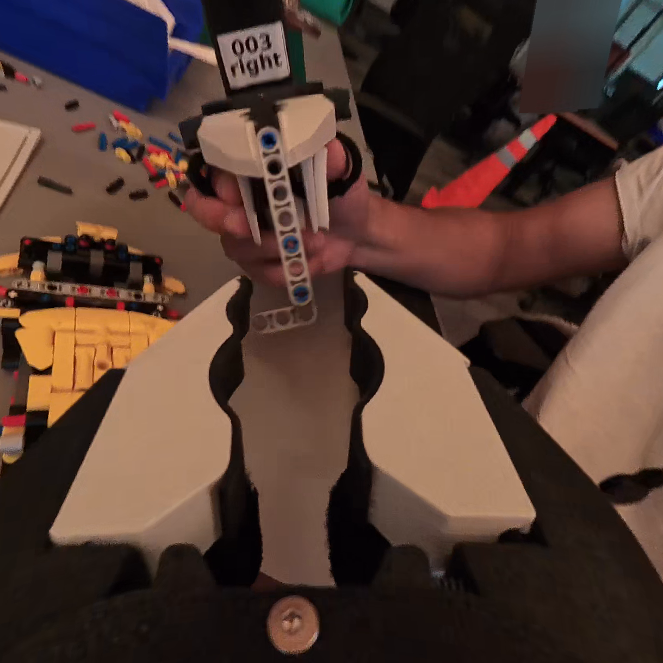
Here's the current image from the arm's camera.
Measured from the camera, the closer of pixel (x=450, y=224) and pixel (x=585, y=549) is pixel (x=585, y=549).
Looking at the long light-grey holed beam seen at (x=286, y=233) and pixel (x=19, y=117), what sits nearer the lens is the long light-grey holed beam seen at (x=286, y=233).
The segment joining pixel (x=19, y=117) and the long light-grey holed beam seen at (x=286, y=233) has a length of 363 mm.
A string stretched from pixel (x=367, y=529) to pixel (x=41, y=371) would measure 192 mm.
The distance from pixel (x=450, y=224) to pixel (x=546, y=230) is 97 mm.
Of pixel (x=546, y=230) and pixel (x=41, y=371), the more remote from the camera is pixel (x=546, y=230).
